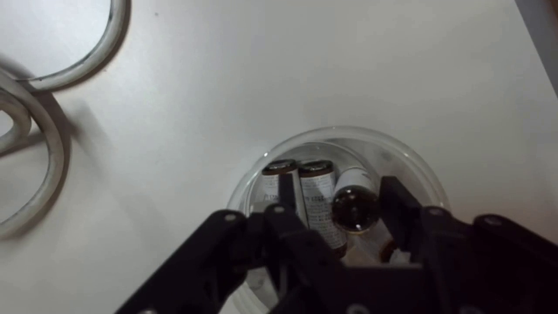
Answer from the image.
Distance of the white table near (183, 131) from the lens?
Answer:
22.1 cm.
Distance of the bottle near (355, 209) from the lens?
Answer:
18.0 cm.
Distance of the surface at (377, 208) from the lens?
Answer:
17.4 cm.
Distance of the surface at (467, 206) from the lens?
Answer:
24.6 cm.
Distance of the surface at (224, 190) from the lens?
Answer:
22.8 cm.
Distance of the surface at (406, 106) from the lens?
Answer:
23.3 cm.
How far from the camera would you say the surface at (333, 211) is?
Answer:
18.6 cm.
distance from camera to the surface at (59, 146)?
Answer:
20.9 cm.
